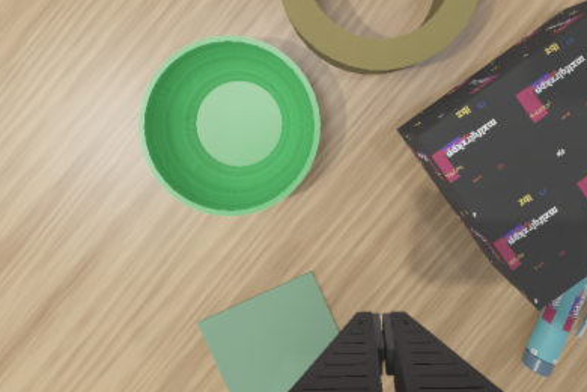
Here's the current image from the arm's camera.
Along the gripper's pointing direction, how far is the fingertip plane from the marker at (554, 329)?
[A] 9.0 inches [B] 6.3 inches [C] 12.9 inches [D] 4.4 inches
D

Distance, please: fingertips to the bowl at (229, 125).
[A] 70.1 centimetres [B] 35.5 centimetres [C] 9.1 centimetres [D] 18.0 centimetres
D

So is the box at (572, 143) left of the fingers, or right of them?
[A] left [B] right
B

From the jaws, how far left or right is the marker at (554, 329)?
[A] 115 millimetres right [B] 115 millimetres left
A

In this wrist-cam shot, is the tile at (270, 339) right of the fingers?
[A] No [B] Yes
A

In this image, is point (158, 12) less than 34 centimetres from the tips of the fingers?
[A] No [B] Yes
B

